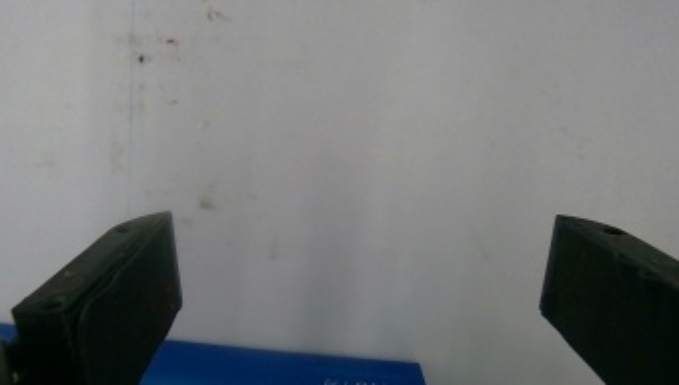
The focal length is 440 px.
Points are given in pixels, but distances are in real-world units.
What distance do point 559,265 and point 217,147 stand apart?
0.545 ft

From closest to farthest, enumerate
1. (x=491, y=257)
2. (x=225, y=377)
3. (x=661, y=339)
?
(x=661, y=339) → (x=225, y=377) → (x=491, y=257)

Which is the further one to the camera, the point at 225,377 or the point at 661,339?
the point at 225,377

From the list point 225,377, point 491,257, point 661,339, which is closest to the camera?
point 661,339

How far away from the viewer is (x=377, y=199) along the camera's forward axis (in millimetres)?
216

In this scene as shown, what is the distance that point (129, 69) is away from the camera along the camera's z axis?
0.206 metres

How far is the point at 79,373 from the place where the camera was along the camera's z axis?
0.058 m

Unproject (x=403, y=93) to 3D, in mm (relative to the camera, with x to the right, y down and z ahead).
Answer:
(30, -47, 209)

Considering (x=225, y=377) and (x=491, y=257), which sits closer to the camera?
(x=225, y=377)

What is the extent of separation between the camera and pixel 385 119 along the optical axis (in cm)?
21.1

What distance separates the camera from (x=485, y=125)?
8.32 inches

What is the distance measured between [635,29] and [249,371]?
0.241 metres

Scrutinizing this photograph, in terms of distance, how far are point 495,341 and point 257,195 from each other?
14.5cm

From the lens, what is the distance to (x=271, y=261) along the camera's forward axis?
0.221m

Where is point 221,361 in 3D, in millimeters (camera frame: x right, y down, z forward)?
(-59, 85, 213)

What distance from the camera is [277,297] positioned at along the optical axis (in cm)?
22.4

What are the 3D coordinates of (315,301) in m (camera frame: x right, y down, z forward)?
(-0.013, 0.057, 0.224)

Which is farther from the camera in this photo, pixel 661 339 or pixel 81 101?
pixel 81 101

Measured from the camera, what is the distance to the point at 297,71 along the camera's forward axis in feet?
0.678

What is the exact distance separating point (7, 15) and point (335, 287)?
0.208 meters

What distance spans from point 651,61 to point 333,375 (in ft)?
0.688

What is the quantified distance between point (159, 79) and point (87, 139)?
0.159 feet

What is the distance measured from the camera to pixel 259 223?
218mm
